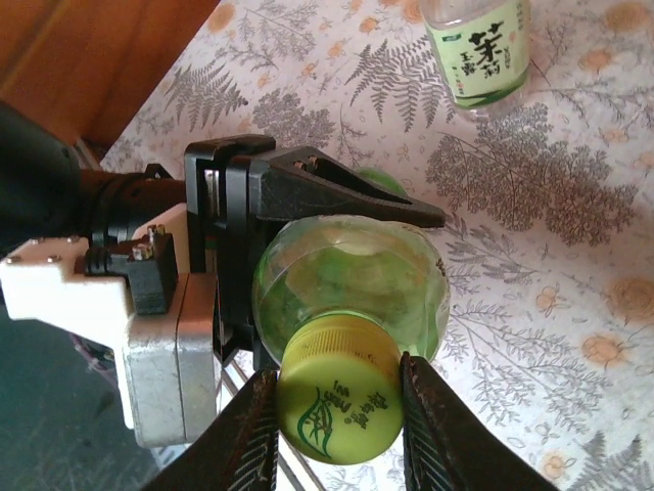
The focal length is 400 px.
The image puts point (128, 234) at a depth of 0.17 m.
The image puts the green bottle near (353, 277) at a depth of 0.12 m.
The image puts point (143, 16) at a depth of 0.56 m.
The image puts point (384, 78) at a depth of 0.39 m.
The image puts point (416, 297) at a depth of 0.12 m.
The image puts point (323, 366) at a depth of 0.09 m.
